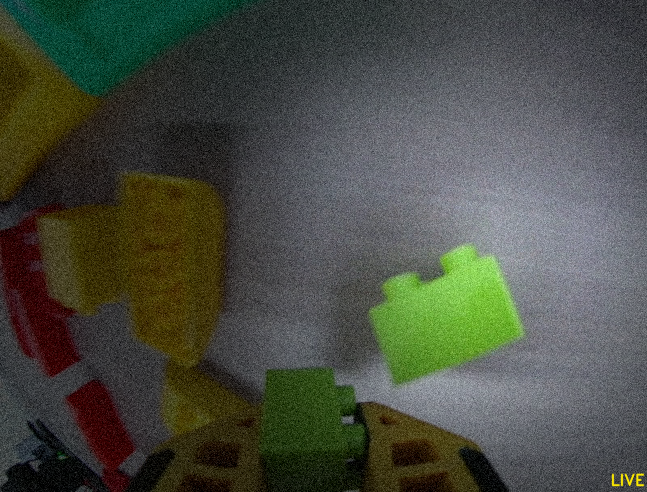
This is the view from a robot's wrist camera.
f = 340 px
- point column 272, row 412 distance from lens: 7.1cm.
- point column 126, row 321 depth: 14.8cm.
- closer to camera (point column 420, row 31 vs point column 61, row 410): Point column 420, row 31.
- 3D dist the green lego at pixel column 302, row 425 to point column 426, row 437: 2.9cm.
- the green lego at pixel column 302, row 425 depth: 6.7cm.
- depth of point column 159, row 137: 11.4cm.
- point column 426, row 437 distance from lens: 6.7cm.
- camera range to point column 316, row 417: 7.0cm.
